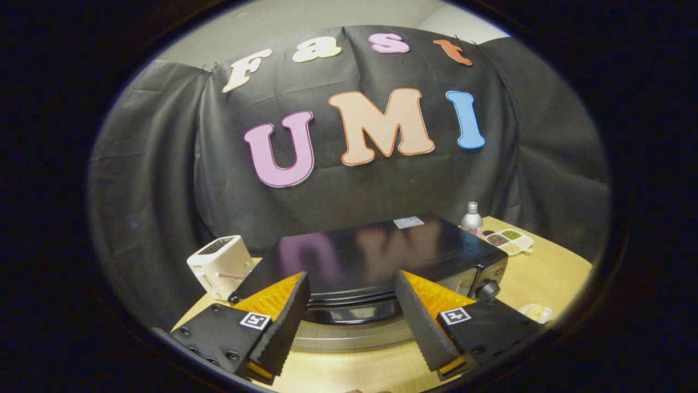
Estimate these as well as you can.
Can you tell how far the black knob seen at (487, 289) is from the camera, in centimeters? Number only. 14.1
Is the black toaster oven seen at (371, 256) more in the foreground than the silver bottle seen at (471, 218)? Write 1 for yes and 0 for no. 1
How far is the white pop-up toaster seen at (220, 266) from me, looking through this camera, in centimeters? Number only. 30.8
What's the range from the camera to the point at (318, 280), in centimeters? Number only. 18.2
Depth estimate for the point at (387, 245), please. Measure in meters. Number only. 0.246
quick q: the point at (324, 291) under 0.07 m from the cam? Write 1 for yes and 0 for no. 0
